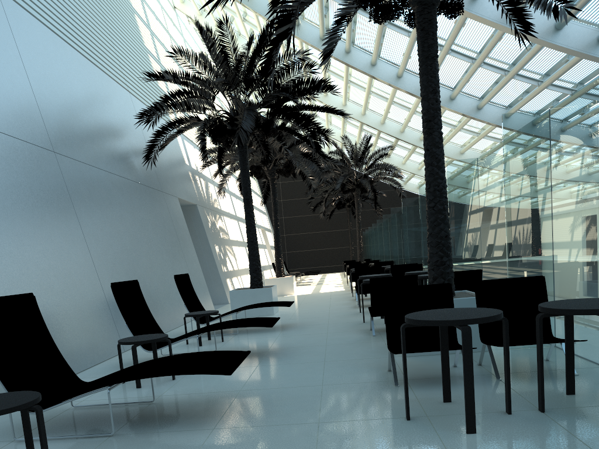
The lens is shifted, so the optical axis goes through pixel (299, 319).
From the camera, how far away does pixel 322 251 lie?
3657cm

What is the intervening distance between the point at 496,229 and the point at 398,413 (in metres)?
4.81

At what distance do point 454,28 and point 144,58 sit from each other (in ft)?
28.9

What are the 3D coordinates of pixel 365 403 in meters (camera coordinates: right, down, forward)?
(0.56, 0.71, 4.32)

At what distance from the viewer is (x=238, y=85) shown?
428 inches

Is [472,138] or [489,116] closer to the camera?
[489,116]

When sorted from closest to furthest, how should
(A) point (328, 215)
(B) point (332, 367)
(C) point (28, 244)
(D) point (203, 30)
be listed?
1. (B) point (332, 367)
2. (C) point (28, 244)
3. (D) point (203, 30)
4. (A) point (328, 215)

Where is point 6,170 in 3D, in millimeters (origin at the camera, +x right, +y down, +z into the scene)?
(-3736, -1898, 6495)

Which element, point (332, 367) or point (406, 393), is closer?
point (406, 393)

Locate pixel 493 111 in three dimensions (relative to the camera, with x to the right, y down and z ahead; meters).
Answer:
(6.48, -6.92, 17.00)

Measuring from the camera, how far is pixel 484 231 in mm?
8332

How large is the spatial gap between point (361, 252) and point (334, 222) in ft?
38.4

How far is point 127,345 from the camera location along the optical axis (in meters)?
8.39

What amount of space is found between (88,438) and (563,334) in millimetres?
4925

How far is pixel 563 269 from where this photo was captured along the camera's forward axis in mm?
5539

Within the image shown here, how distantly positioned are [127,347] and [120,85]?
719 cm

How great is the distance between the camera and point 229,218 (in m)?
20.9

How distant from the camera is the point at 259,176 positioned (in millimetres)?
18006

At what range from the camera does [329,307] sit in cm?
1246

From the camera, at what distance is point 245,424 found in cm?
403

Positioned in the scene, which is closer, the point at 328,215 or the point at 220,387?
the point at 220,387

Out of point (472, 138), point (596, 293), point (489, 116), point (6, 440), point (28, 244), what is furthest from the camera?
point (472, 138)

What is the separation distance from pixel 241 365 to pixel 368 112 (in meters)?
19.8
